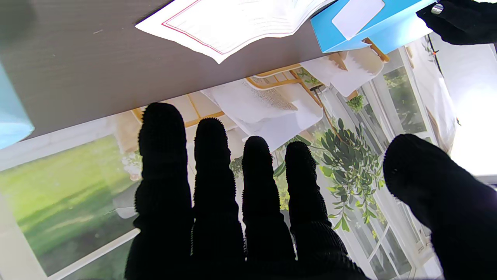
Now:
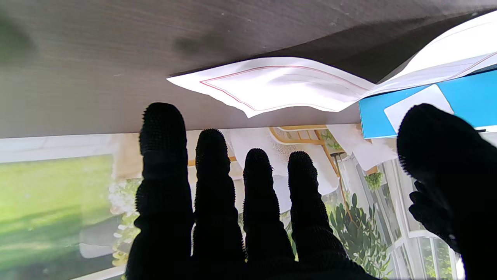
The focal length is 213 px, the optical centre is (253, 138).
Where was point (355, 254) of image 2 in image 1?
[350, 166]
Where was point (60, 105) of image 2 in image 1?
[59, 82]
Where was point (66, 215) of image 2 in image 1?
[95, 191]
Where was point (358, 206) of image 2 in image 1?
[345, 128]
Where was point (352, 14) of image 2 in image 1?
out of view
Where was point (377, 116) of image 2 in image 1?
[328, 28]
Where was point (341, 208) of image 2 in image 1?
[330, 133]
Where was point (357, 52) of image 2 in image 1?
out of view
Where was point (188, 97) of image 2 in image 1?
[159, 48]
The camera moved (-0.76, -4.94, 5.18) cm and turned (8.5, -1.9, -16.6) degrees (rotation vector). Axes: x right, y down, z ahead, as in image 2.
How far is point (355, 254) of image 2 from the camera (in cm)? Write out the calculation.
Match in image 1: (350, 166)
Lens distortion: small
With the camera's turn undone = (350, 166) rotated by (-8.5, 1.9, 16.6) degrees = (345, 229)
Parallax in y = 229 - 254 = -25 px
Pixels from centre = 229 - 138 = 91 px
Depth = (focal length × move down - pixels from centre × move ahead) / parallax = (213 × (-4.94) - 91 × 5.18) / (-25) = (-1052.22 - 471.38) / (-25) = -1523.6 / (-25) = 60.9 cm
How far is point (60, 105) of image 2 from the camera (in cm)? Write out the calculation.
Match in image 1: (59, 82)
Lens distortion: small
With the camera's turn undone = (59, 82) rotated by (-8.5, 1.9, 16.6) degrees = (97, 68)
Parallax in x = 97 - 60 = 37 px
Pixels from centre = 97 - 253 = -156 px
Depth = (focal length × move right - pixels from centre × move ahead) / parallax = (213 × (-0.76) - (-156) × 5.18) / 37 = (-161.88 - (-808.08)) / 37 = 646.2 / 37 = 17.5 cm
